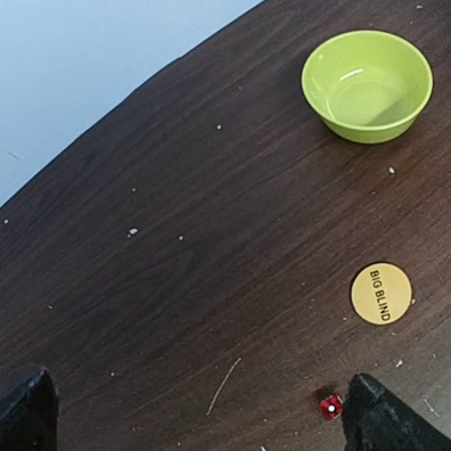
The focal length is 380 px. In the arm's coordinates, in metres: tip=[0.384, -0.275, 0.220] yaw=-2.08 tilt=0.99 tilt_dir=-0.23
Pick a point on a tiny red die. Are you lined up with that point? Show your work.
Tiny red die: at (330, 407)
Going straight down, the gripper lands at: (303, 393)
Offset right in the picture ≈ 0.022 m
Offset up in the picture ≈ -0.012 m
Picture right, in the arm's axes = (cos(yaw), sin(yaw)) = (cos(-2.08), sin(-2.08)) = (-0.487, -0.873)
Picture up, in the arm's axes = (-sin(yaw), cos(yaw)) = (0.873, -0.487)
Move = offset right × picture right + offset up × picture up = 0.022 × (-0.487, -0.873) + (-0.012) × (0.873, -0.487) = (-0.021, -0.013) m
Target = tip + move = (0.384, -0.275) + (-0.021, -0.013) = (0.363, -0.288) m
Length of the move = √((-0.021)² + (-0.013)²) = 0.025 m
Lined up (within 0.02 m)? 0.025 ≥ 0.02, so no
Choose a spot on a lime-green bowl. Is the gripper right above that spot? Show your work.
Lime-green bowl: at (366, 79)
Going straight down, the gripper lands at: (303, 393)
Offset right in the picture ≈ 0.100 m
Offset up in the picture ≈ 0.266 m
Picture right, in the arm's axes = (cos(yaw), sin(yaw)) = (cos(-2.08), sin(-2.08)) = (-0.487, -0.873)
Picture up, in the arm's axes = (-sin(yaw), cos(yaw)) = (0.873, -0.487)
Move = offset right × picture right + offset up × picture up = 0.100 × (-0.487, -0.873) + 0.266 × (0.873, -0.487) = (0.184, -0.217) m
Target = tip + move = (0.384, -0.275) + (0.184, -0.217) = (0.568, -0.492) m
Length of the move = √(0.184² + (-0.217)²) = 0.285 m
Lined up (within 0.02 m)? 0.285 ≥ 0.02, so no
